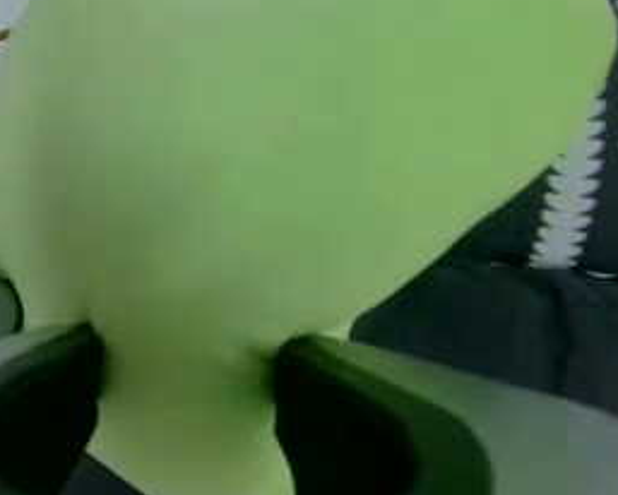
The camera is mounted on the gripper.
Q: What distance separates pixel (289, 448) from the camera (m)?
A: 0.10 meters
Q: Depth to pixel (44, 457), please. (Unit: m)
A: 0.06 meters
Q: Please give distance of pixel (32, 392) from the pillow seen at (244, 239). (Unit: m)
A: 0.06 meters
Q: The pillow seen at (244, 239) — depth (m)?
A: 0.08 meters
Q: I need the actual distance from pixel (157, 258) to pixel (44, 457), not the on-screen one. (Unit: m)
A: 0.05 meters
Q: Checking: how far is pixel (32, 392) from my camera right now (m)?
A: 0.06 meters
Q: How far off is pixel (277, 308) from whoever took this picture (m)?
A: 0.09 meters
